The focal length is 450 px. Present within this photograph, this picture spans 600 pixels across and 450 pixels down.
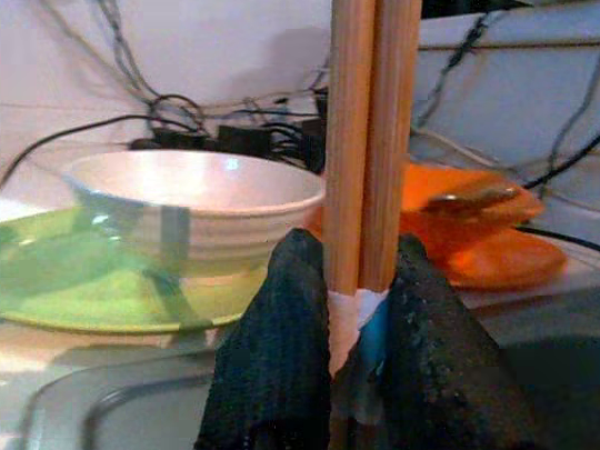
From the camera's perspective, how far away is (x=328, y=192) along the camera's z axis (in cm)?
7.9

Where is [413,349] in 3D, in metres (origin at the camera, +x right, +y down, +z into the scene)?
(0.017, 0.019, 0.066)

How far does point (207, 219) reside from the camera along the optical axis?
229mm

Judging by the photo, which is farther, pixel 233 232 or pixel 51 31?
pixel 51 31

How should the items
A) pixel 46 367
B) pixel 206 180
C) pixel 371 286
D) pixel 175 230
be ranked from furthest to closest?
1. pixel 206 180
2. pixel 175 230
3. pixel 46 367
4. pixel 371 286

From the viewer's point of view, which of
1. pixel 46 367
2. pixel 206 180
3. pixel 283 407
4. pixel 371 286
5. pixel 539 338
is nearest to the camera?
pixel 283 407

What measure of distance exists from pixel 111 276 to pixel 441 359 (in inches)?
9.96

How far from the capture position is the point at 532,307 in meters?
0.307

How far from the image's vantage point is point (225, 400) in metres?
0.062

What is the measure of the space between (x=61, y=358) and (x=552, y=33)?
0.509 metres

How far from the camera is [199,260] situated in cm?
25.1

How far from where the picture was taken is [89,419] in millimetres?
173

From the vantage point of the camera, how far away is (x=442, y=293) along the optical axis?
0.244 ft

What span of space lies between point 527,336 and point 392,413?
9.45 inches

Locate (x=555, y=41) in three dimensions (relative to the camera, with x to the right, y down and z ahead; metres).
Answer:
(0.264, -0.190, 0.448)

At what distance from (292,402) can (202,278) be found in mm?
213

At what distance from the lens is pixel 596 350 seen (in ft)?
0.915

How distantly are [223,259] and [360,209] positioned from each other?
0.186 m

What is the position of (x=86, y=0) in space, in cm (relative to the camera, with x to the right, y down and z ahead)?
(-31.0, -32.6, 65.9)

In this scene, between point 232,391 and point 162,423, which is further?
point 162,423

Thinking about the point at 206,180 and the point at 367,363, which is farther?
the point at 206,180

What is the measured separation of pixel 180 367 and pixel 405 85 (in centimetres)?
17.6

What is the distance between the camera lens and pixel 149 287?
26.6 cm
